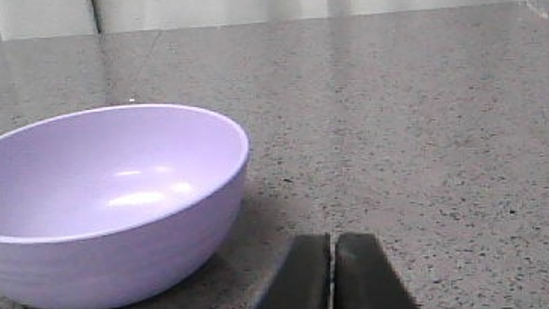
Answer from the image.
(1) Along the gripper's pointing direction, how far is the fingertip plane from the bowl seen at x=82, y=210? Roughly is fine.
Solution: 23 centimeters.
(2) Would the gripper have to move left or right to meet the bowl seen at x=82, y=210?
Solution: Left.
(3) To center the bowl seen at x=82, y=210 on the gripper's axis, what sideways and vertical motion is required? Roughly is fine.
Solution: 12 centimeters to the left, 11 centimeters down.
